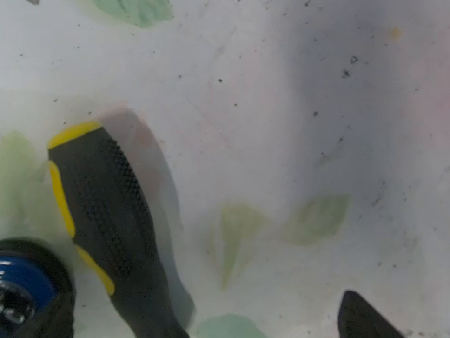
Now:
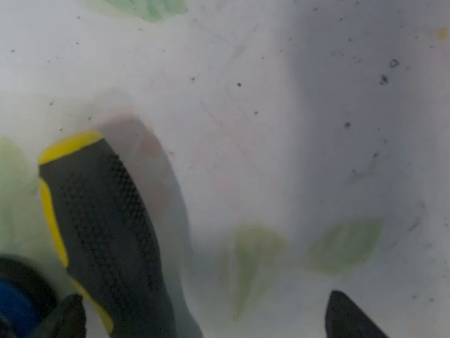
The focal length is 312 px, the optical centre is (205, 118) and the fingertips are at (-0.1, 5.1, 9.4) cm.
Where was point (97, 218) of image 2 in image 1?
[100, 192]
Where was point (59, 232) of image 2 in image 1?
[67, 205]
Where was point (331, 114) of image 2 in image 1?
[301, 104]
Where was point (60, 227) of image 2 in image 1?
[67, 202]
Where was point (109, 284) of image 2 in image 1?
[111, 249]
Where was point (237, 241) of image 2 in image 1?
[222, 218]
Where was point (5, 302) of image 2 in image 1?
[24, 277]
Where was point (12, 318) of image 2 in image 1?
[31, 290]
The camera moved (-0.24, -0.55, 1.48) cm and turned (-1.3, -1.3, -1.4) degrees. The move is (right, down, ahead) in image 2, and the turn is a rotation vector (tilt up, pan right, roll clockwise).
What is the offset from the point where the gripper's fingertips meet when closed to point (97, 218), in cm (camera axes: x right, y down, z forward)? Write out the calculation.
Match in image 1: (100, 192)
Lens distortion: small
Without the rotation = (100, 192) rotated by (1.3, 1.3, 1.4) degrees = (107, 182)
Shift in y = 182 - 218 = -36 px
Pixels from centre = 182 - 118 = 64 px
Depth = (focal length * move down - pixels from centre * move ahead) / shift = (312 * (-0.55) - 64 * 1.48) / (-36) = (-171.6 - 94.72) / (-36) = -266.32 / (-36) = 7.4 cm
Right of the camera ≈ -2.5 cm
Down from the camera ≈ 2.2 cm
Offset = (right, down, depth) - fingertips = (-2.5, 2.2, 7.4) - (-0.1, 5.1, 9.4) = (-2.4, -2.9, -2.0) cm
Is that point where the fingertips would close? no
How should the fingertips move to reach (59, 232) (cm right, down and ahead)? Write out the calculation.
Match in image 1: (67, 205)
Lens distortion: small
Without the rotation = (67, 205) rotated by (1.3, 1.3, 1.4) degrees = (74, 193)
Shift in y = 193 - 232 = -39 px
Pixels from centre = 193 - 118 = 75 px
Depth = (focal length * move down - pixels from centre * move ahead) / shift = (312 * (-0.55) - 75 * 1.48) / (-39) = (-171.6 - 111) / (-39) = -282.6 / (-39) = 7.2 cm
Right of the camera ≈ -3.4 cm
Down from the camera ≈ 2.4 cm
Offset = (right, down, depth) - fingertips = (-3.4, 2.4, 7.2) - (-0.1, 5.1, 9.4) = (-3.3, -2.7, -2.2) cm
Is that point where the fingertips would close? no
